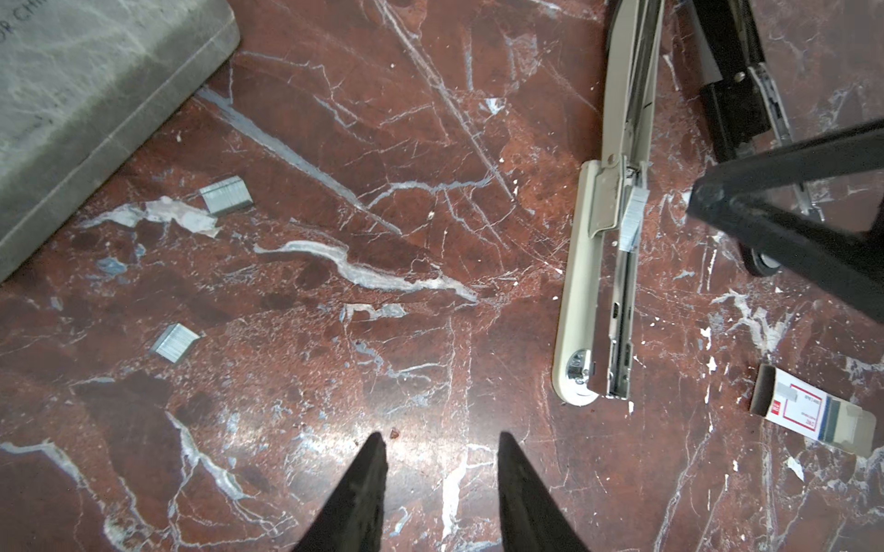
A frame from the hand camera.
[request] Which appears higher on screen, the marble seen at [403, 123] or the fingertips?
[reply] the marble seen at [403, 123]
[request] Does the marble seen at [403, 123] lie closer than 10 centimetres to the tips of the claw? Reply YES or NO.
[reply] NO
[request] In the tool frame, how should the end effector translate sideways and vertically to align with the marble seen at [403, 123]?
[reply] 1.9 centimetres to the left; 8.0 centimetres up
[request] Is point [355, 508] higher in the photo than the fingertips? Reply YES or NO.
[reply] NO
